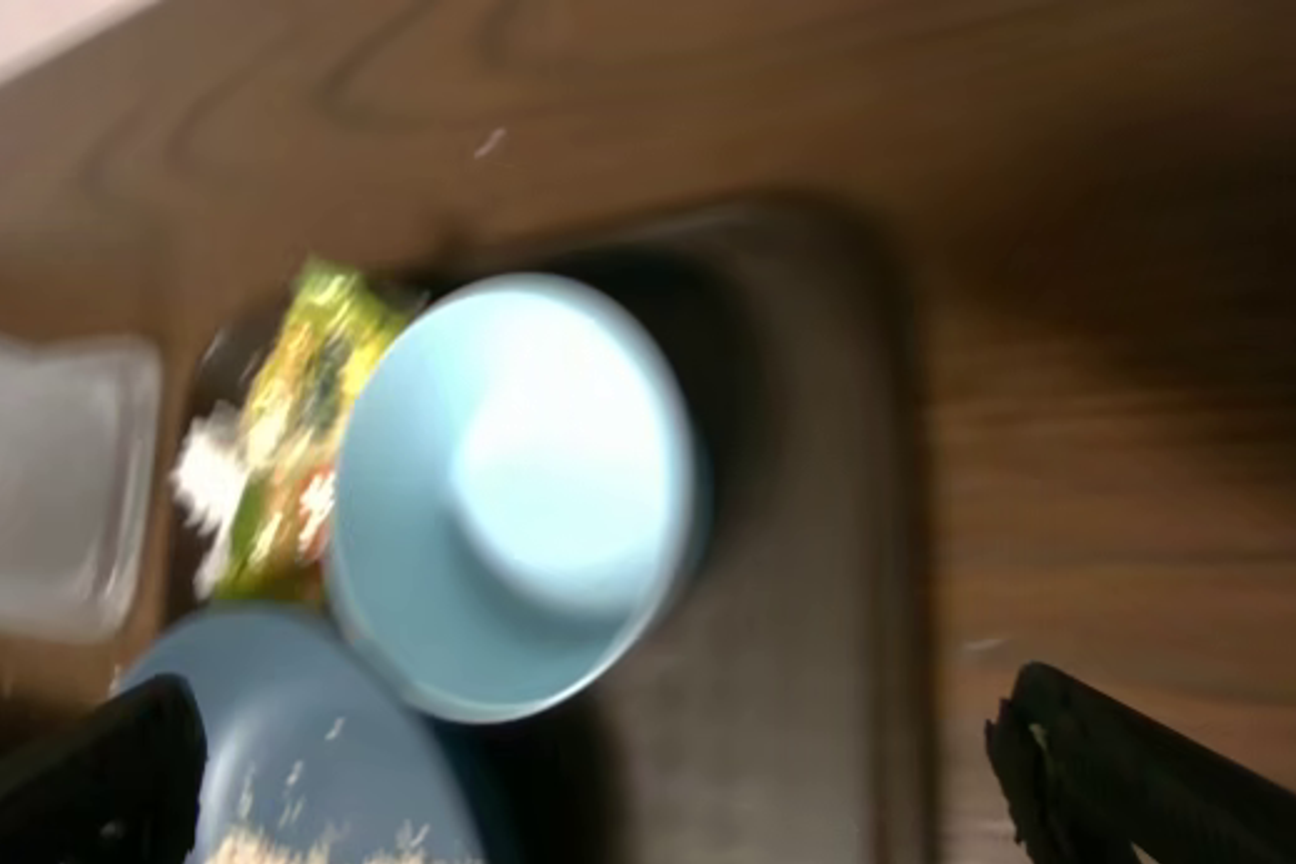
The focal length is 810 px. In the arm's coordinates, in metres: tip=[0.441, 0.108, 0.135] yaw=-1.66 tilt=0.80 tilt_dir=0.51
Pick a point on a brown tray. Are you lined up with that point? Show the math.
Brown tray: pixel (725, 777)
Spot straight below the gripper: (855, 671)
Offset right in the picture ≈ -0.038 m
Offset up in the picture ≈ -0.029 m
Picture right, in the arm's axes = (cos(yaw), sin(yaw)) = (cos(-1.66), sin(-1.66)) = (-0.089, -0.996)
Picture up, in the arm's axes = (-sin(yaw), cos(yaw)) = (0.996, -0.089)
Move = offset right · picture right + offset up · picture up = -0.038 · (-0.089, -0.996) + (-0.029) · (0.996, -0.089) = (-0.026, 0.040) m
Target = tip + move = (0.441, 0.108) + (-0.026, 0.040) = (0.415, 0.148) m
Length of the move = √((-0.026)² + 0.040²) = 0.048 m
Lined up (within 0.02 m)? 0.048 ≥ 0.02, so no
